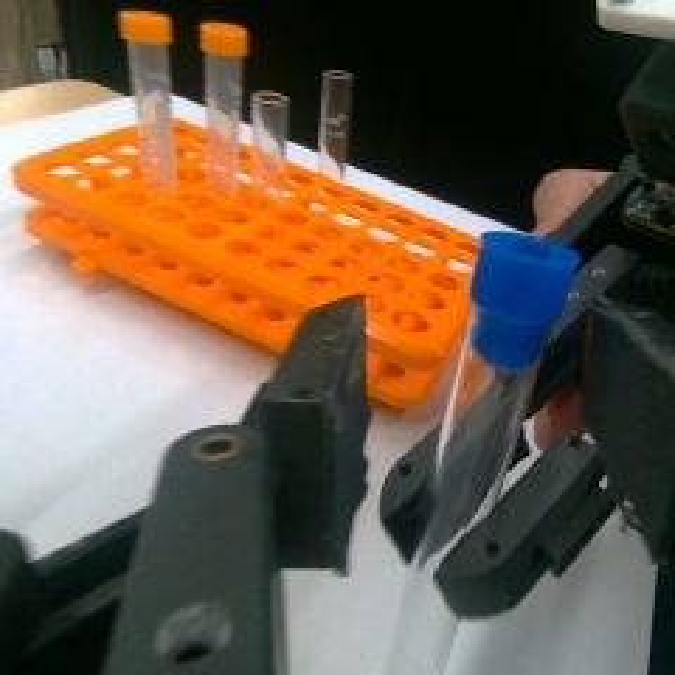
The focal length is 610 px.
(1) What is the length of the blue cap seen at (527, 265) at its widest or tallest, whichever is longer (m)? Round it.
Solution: about 0.02m
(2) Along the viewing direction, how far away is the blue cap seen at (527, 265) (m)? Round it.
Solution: about 0.09m
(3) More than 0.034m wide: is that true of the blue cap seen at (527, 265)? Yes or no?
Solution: no
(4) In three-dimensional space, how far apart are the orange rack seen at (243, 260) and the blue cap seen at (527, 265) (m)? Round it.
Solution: about 0.22m
